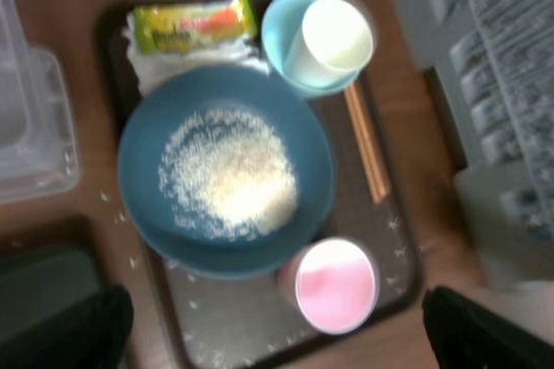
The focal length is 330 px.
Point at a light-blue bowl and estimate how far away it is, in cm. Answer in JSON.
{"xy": [278, 44], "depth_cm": 36.5}
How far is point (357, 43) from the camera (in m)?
0.337
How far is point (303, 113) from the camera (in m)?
0.345
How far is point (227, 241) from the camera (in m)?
0.339
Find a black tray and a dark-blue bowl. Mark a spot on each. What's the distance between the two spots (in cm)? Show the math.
Black tray: pixel (237, 328), depth ≈ 33.6 cm
Dark-blue bowl: pixel (221, 86), depth ≈ 33.6 cm
Gap in the image plane ≈ 24.5 cm
Depth gap = 33.6 − 33.6 = 0.0 cm
Distance = √(gap in the image plane² + depth gap²) = √(24.5² + 0.0²) = 24.5 cm
